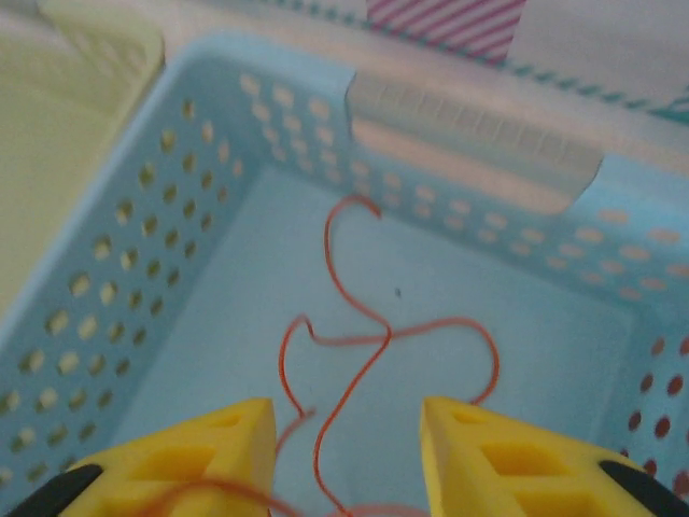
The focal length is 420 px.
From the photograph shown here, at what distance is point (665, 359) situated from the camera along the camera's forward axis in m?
0.15

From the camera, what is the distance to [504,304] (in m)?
0.19

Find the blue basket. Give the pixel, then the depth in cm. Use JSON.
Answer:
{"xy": [162, 248], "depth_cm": 17.5}

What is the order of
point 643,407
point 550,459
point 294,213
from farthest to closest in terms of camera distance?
point 294,213 > point 643,407 > point 550,459

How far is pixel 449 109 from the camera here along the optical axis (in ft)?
0.44

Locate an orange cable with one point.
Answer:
[365,340]

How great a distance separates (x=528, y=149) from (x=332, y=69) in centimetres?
6.8

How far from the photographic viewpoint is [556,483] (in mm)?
59

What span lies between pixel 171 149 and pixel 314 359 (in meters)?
0.11

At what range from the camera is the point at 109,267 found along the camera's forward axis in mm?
152

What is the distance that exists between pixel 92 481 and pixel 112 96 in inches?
8.05

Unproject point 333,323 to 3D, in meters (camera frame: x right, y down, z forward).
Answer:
(-0.003, 0.030, 0.198)

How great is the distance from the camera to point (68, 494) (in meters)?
0.06

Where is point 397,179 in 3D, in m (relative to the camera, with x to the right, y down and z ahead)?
(0.024, -0.033, 0.173)

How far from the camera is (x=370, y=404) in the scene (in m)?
0.19

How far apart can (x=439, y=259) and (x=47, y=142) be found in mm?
236

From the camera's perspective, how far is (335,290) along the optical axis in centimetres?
20.2

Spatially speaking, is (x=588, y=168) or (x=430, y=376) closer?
(x=588, y=168)
